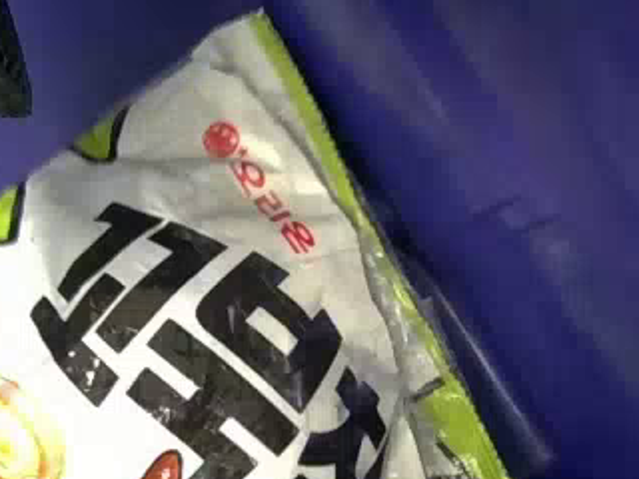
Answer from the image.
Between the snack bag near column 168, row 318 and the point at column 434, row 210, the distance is 8.1cm.
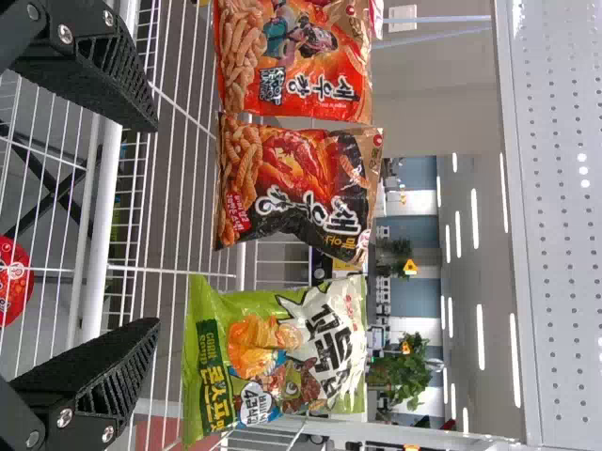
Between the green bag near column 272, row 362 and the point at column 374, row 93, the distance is 141.9cm.
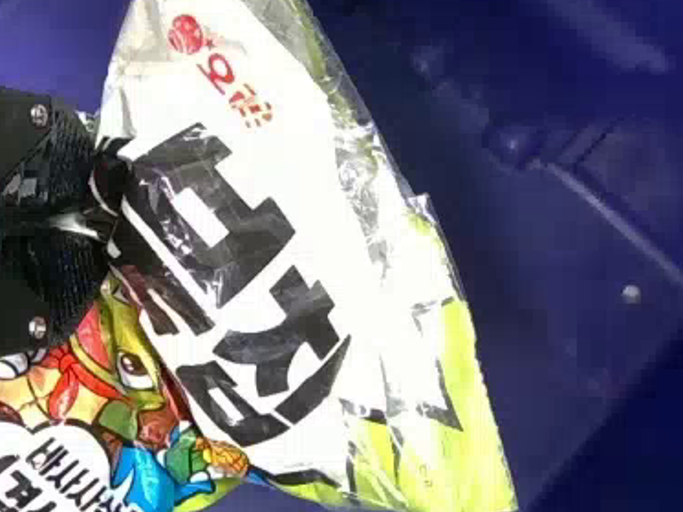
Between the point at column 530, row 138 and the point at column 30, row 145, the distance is 19.8cm.
